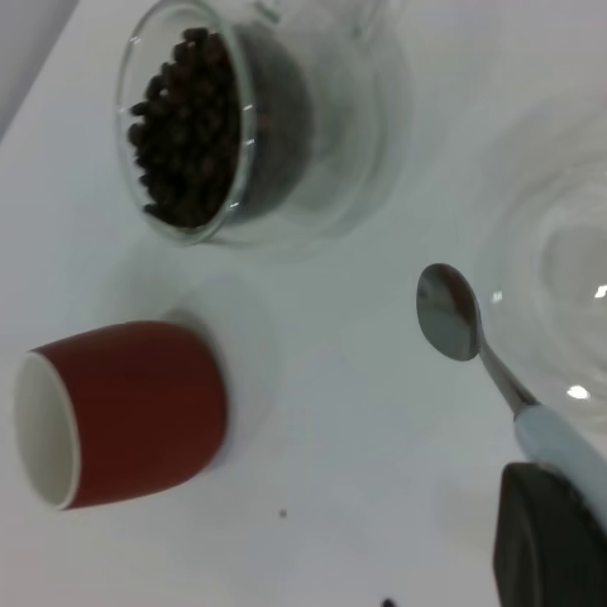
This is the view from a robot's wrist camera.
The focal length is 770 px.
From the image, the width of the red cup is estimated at 0.112 metres.
